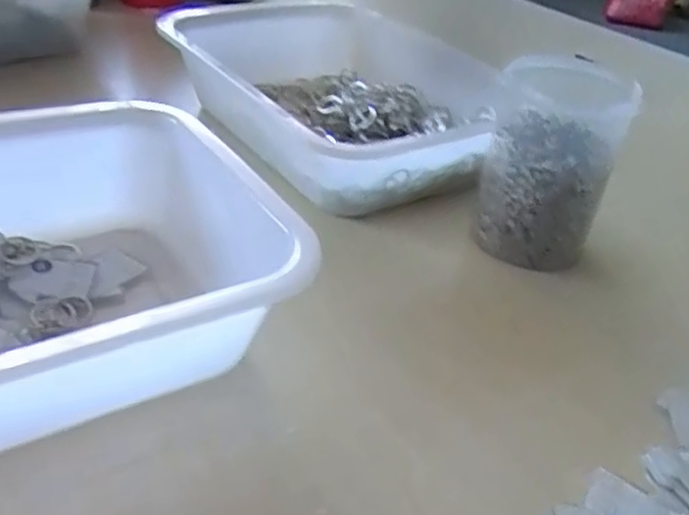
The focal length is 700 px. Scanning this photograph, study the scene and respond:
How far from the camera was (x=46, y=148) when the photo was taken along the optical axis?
48.1 centimetres

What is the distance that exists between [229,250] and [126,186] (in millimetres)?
90

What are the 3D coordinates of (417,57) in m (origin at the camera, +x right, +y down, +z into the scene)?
(0.087, -0.237, 0.830)

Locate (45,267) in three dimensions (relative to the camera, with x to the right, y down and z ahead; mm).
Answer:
(-191, 6, 448)

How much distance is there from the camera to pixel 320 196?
560 mm

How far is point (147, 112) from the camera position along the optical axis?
0.497 meters

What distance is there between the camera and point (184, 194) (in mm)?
507

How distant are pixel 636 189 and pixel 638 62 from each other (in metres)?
0.187

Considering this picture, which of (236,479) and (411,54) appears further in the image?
(411,54)

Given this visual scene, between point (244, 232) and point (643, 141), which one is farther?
point (643, 141)

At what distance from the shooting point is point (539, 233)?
1.709 feet

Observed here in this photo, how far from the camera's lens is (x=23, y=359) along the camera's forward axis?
0.289m

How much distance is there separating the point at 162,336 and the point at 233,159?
0.202m

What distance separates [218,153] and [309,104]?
24.8cm

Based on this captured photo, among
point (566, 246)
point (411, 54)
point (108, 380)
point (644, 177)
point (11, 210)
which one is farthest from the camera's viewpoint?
point (644, 177)

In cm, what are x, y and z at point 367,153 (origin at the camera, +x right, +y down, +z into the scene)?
(1.7, -7.6, 51.1)

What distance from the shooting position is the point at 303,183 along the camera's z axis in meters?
0.566

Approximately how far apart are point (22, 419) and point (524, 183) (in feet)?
1.154

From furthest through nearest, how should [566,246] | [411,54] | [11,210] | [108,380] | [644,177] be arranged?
[644,177] > [411,54] > [566,246] > [11,210] > [108,380]

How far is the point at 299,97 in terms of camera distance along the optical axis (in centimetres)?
73.5

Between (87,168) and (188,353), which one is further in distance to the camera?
(87,168)

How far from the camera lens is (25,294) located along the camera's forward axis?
0.429 meters

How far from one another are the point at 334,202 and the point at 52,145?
0.691 ft
